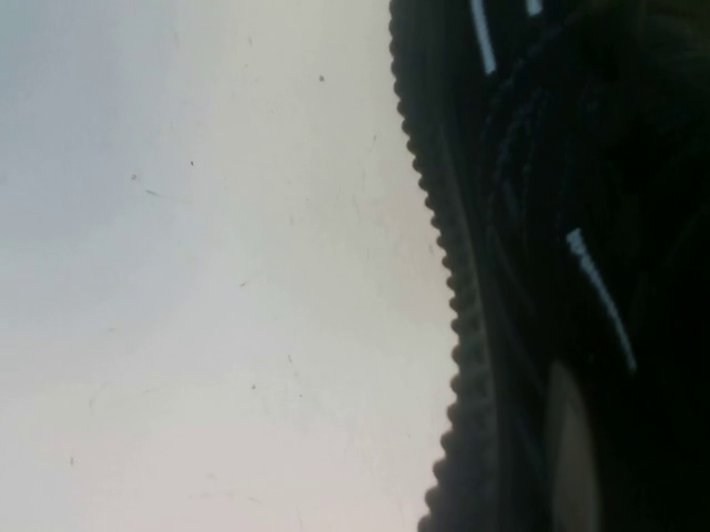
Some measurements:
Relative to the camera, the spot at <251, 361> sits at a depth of 14.0 inches.
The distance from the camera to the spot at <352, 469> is 14.2 inches.
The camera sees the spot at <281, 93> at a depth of 15.5 inches.
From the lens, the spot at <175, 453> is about 13.1 inches away.
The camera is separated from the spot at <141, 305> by 13.5 inches.
